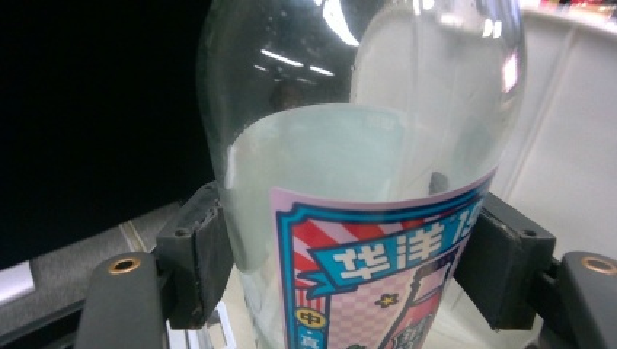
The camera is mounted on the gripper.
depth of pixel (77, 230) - 125 cm
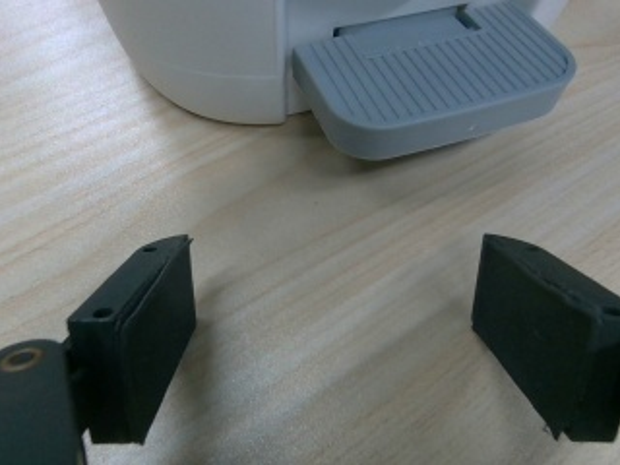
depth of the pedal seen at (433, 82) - 11 cm
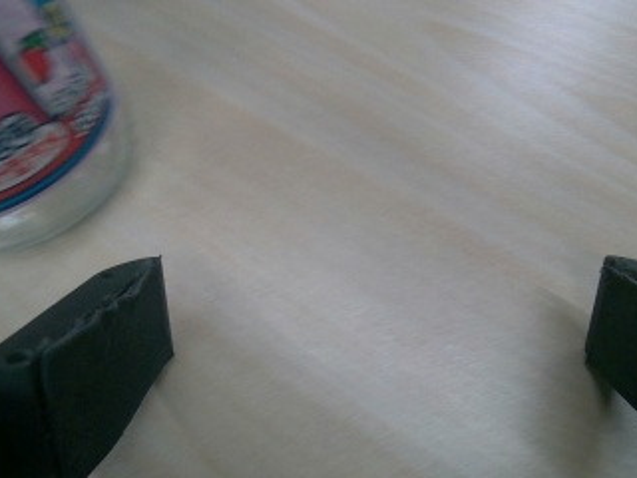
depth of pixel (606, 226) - 11 cm
